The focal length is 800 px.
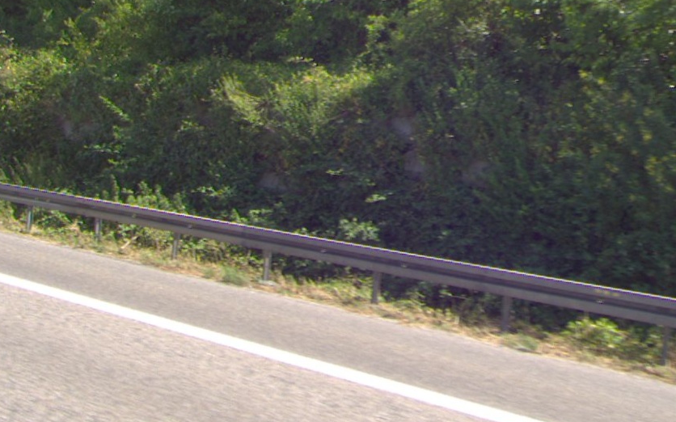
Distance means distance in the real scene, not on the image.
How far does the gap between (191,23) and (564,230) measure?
1152 cm

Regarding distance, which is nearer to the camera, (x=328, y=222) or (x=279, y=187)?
(x=328, y=222)

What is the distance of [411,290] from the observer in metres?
12.5

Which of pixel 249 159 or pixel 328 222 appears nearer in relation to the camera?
pixel 328 222

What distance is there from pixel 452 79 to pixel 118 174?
7.64 metres

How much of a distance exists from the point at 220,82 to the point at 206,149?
4.77 ft

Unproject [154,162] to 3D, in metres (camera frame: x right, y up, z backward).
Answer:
(-3.83, 1.01, -17.27)

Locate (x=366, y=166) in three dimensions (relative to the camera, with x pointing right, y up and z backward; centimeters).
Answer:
(54, 78, -1430)

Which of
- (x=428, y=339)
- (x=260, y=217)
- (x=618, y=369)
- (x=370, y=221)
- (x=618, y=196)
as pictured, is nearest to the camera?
(x=618, y=369)

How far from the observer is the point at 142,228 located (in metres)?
13.5

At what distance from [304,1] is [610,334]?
407 inches

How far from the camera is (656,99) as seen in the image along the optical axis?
39.6 ft

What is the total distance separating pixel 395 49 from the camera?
14502mm

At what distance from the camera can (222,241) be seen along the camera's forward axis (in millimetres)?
12367

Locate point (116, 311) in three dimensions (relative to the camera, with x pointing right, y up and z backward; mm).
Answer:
(-2327, -1026, -8738)

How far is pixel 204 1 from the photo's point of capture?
65.4ft

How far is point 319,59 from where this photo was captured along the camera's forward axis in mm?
19077

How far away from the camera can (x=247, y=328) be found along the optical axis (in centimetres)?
836

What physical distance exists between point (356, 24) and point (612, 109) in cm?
793

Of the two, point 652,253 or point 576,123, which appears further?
point 576,123

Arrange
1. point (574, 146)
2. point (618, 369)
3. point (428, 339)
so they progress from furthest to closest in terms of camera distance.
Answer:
point (574, 146), point (428, 339), point (618, 369)

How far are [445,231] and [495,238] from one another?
85 cm

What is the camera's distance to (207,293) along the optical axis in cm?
1040
